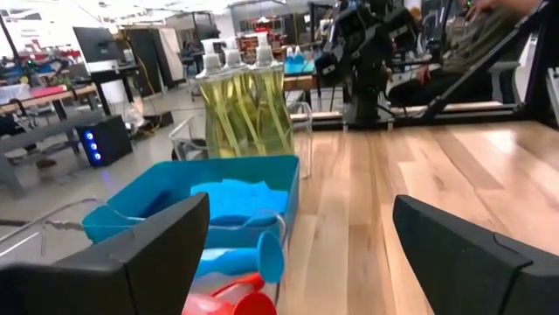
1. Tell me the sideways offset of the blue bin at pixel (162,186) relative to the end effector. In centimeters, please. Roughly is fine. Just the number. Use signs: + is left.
+22
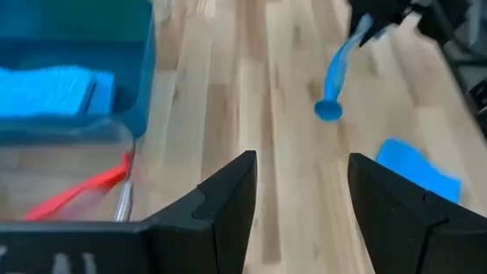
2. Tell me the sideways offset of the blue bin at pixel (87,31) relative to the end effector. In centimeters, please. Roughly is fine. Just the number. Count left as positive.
+29
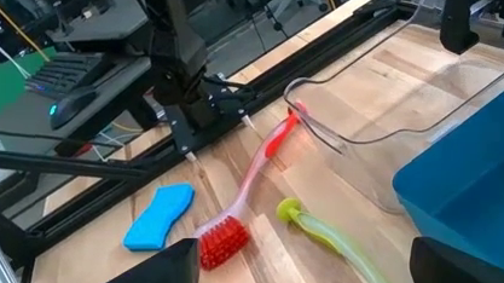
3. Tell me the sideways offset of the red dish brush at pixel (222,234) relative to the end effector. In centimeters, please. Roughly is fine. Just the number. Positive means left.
+7
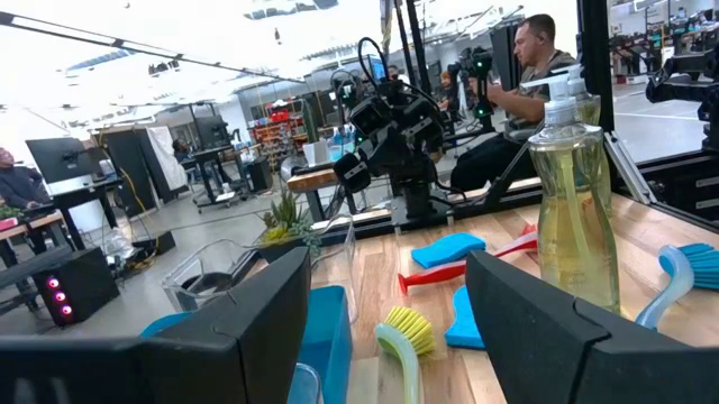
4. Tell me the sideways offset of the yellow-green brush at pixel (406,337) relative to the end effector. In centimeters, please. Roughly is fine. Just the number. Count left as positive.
-3
